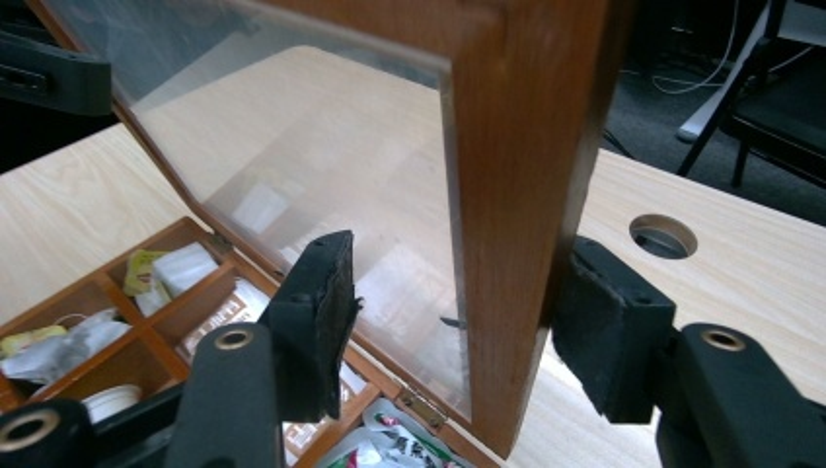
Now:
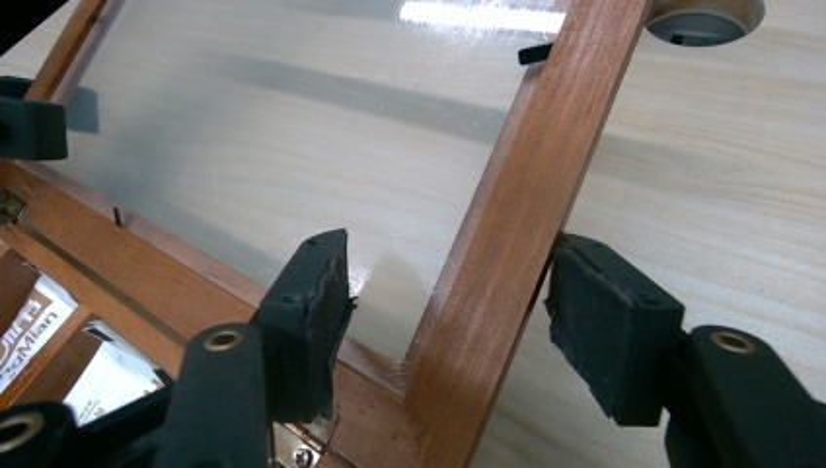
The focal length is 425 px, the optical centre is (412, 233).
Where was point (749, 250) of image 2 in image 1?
hidden
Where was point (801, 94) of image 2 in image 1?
[708, 302]
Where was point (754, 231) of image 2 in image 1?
hidden
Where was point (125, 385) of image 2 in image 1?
hidden
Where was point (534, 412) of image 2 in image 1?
[535, 446]
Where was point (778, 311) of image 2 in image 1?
hidden
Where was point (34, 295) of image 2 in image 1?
[234, 299]
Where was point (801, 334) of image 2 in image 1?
hidden
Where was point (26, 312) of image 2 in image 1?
[228, 309]
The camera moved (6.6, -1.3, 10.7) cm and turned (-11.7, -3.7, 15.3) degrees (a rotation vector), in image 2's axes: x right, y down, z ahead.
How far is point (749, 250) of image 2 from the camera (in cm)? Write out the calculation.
Same point in image 1: hidden, so can't triangulate
Depth ≈ 14.3 cm
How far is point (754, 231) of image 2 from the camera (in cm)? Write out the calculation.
Same point in image 1: hidden, so can't triangulate
Depth ≈ 14.6 cm
